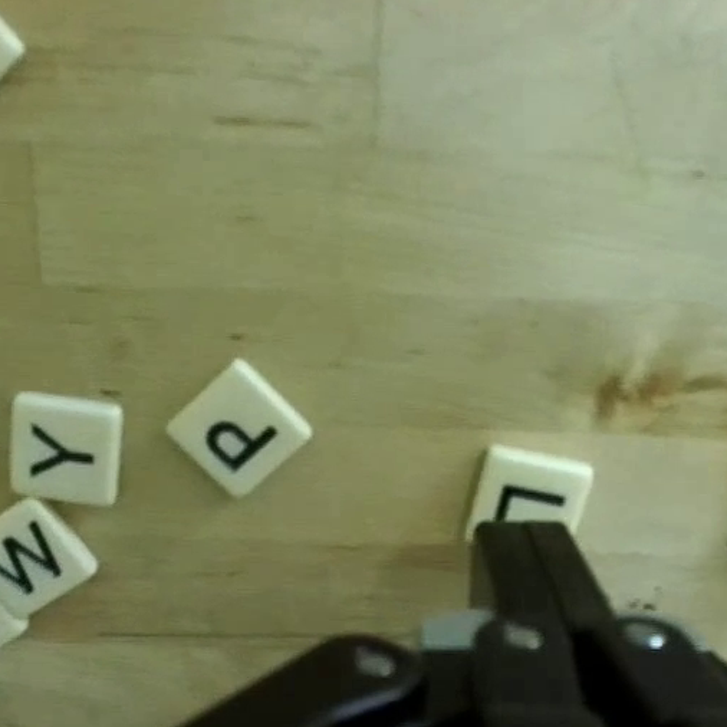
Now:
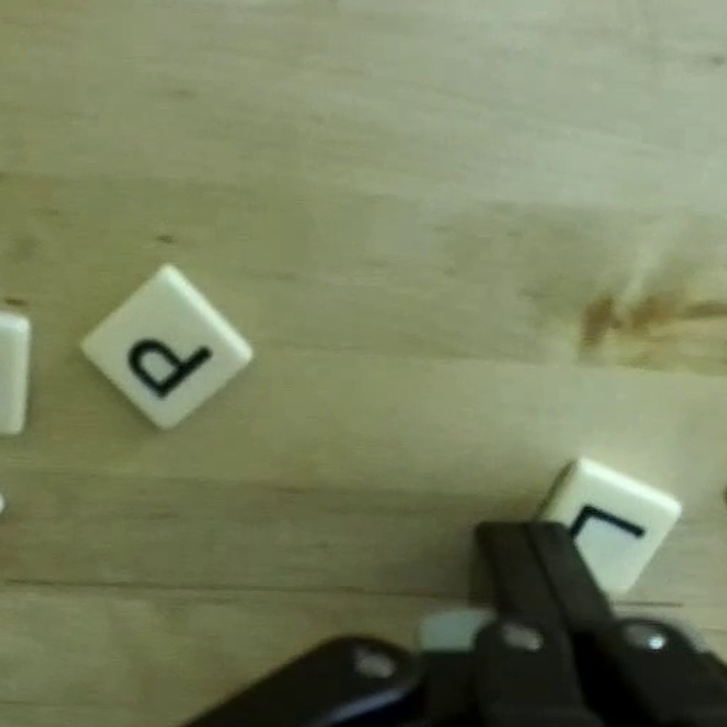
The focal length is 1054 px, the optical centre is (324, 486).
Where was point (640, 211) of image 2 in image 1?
[639, 302]
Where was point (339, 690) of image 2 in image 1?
on the gripper
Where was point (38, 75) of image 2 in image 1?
[131, 207]
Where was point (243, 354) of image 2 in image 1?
[304, 431]
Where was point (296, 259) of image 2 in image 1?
[347, 350]
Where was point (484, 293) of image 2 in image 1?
[508, 375]
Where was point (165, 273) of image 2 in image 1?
[237, 366]
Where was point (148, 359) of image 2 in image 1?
[223, 438]
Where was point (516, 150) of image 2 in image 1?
[531, 255]
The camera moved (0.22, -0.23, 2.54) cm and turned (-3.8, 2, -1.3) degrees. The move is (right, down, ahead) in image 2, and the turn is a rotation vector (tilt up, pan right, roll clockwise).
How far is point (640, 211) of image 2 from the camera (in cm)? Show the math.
Same point in image 1: (639, 302)
Lens distortion: small
Corrected for the turn = (639, 302) rotated by (3.8, -2, 1.3) degrees = (608, 238)
Parallax in x = 608 - 640 = -32 px
Pixels from centre = 608 - 324 = 284 px
Depth = (focal length * move right - pixels from centre * move ahead) / parallax = (1054 * 0.22 - 284 * 2.54) / (-32) = (231.88 - 721.36) / (-32) = -489.48 / (-32) = 15.3 cm
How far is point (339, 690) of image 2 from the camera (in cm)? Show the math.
Same point in image 1: it moves with the camera, so can't triangulate
Depth by eye ≈ 11.4 cm
